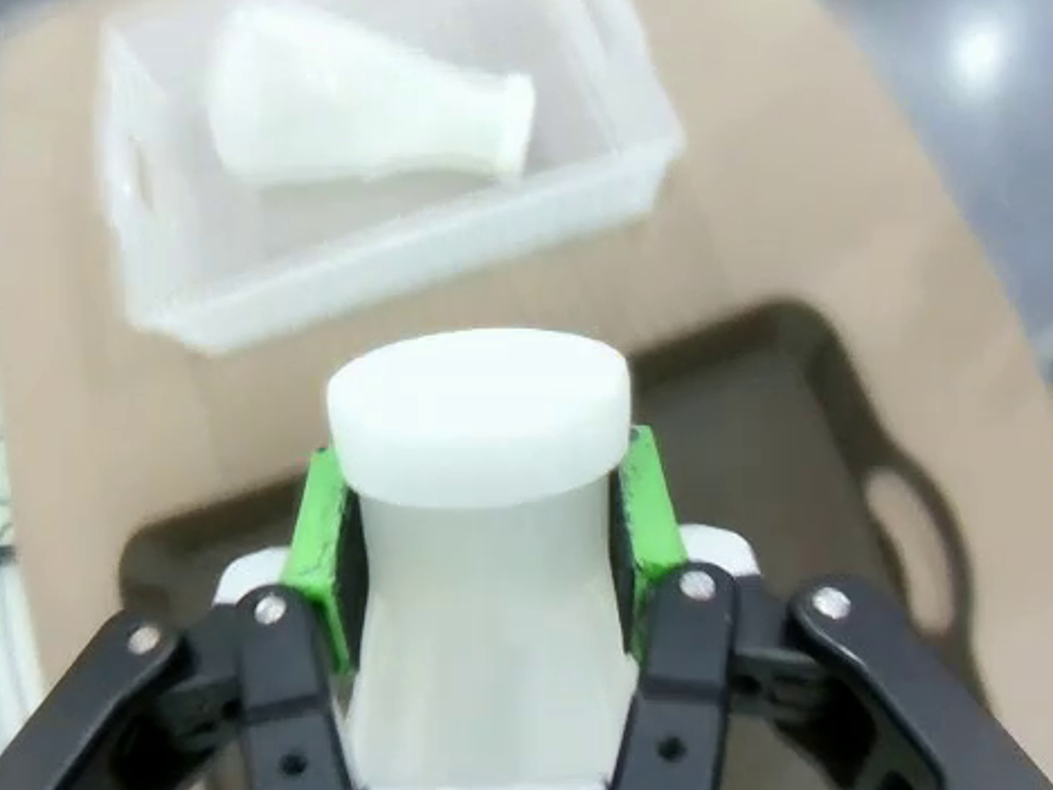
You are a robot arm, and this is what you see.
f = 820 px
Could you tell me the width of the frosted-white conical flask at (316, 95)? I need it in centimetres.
8.2 centimetres
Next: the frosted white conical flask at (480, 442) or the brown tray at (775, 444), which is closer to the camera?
The frosted white conical flask
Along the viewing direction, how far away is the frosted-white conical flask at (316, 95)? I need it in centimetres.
41.3 centimetres
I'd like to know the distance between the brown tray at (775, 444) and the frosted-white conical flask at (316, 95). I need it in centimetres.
29.7 centimetres
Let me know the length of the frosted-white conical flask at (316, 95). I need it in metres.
0.173 metres
